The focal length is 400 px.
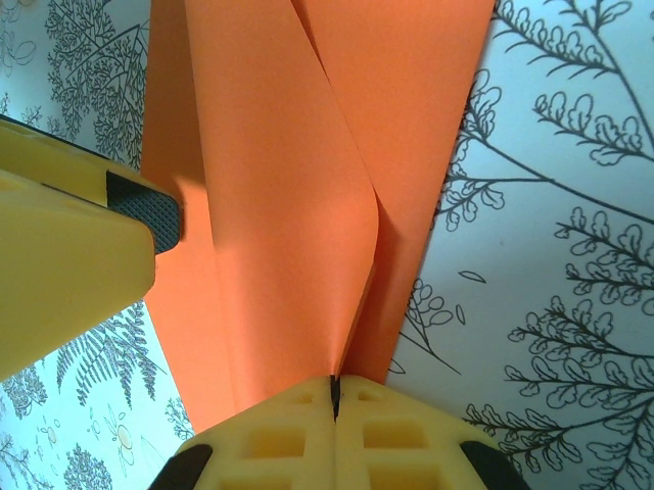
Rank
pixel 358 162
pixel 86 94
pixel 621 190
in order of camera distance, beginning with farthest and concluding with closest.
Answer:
pixel 86 94, pixel 358 162, pixel 621 190

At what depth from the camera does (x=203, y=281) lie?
0.388ft

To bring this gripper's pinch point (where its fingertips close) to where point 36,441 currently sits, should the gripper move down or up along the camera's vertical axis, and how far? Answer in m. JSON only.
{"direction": "down", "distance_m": 0.077}

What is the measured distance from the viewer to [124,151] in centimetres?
13.3

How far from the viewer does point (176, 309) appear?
12.8 cm

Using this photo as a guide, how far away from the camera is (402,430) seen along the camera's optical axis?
0.071 metres

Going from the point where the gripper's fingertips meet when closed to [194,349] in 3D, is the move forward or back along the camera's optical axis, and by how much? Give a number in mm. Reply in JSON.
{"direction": "forward", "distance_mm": 33}

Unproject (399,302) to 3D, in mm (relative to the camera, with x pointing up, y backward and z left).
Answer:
(-12, -83, -14)

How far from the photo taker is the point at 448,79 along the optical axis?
0.233 ft

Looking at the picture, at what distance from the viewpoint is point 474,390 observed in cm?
7.8

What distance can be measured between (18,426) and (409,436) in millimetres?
273

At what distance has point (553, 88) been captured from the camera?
0.063m

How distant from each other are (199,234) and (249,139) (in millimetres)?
39

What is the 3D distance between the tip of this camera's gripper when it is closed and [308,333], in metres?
0.016

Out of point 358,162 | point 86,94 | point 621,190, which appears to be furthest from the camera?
point 86,94

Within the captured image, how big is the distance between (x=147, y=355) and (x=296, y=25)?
4.78 inches

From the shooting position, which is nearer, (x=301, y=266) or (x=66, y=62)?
(x=301, y=266)

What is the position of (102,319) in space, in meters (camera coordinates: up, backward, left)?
(-0.014, -0.075, 0.043)

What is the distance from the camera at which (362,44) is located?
0.077 meters

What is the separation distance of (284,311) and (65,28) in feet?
0.444

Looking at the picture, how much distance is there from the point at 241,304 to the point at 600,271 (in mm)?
75

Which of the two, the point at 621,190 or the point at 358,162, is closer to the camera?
the point at 621,190

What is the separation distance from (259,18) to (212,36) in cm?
1.3

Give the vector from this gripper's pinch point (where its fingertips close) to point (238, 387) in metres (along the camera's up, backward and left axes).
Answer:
(-0.003, -0.013, 0.026)

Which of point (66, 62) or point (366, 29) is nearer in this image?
point (366, 29)

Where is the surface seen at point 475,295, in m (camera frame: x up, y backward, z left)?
(-0.010, -0.075, -0.027)

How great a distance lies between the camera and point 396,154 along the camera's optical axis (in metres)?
0.077
